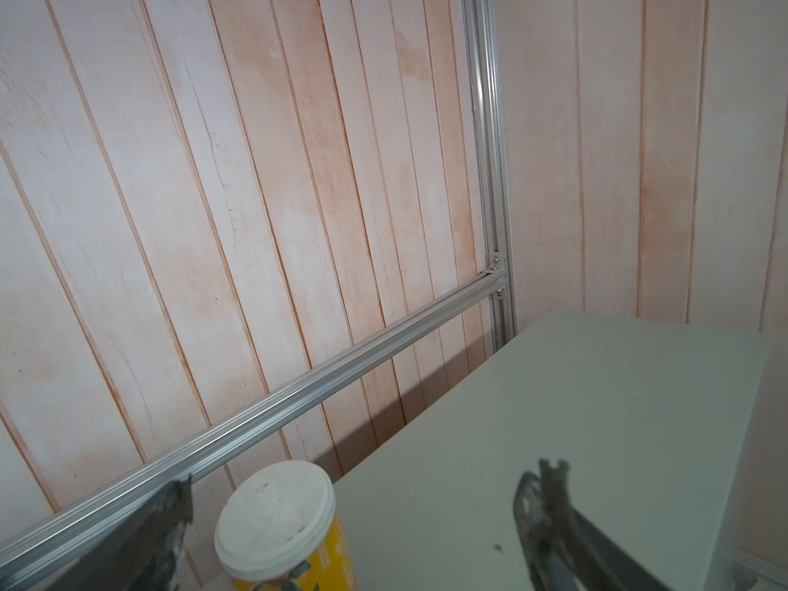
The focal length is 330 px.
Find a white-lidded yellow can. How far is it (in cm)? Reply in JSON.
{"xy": [282, 548], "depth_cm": 15.7}
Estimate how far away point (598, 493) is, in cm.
22.5
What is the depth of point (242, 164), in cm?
38.2
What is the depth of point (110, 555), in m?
0.064
